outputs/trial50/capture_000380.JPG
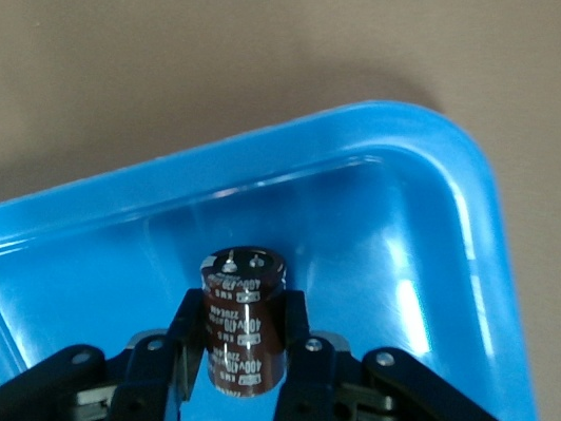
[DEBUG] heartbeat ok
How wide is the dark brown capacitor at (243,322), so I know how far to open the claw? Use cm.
2.6 cm
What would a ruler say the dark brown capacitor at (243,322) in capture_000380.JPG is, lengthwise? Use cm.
5.0 cm
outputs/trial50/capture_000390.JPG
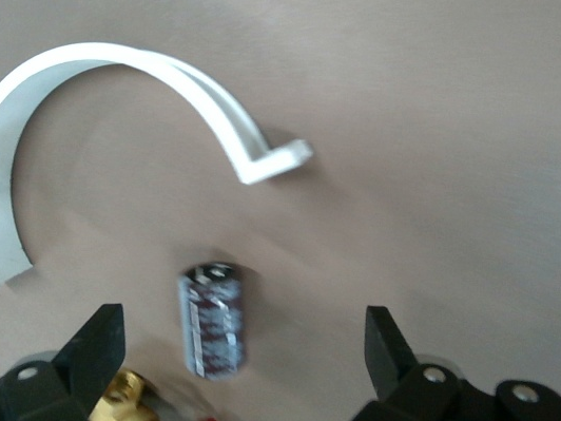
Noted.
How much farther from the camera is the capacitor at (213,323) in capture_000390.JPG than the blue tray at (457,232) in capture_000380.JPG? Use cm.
5.8 cm
